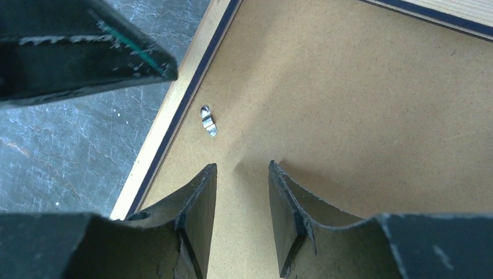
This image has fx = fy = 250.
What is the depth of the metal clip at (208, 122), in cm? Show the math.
Actual size ≈ 2.4 cm
Opposite edges: (202, 106), (213, 136)
Apparent size = √((213 - 202)² + (136 - 106)²) = 32 px
Depth = focal length × actual size / apparent size = 250 × 2.4 / 32 = 18.8 cm
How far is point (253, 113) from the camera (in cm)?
16.7
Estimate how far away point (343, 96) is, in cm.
14.3
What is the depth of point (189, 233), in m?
0.072
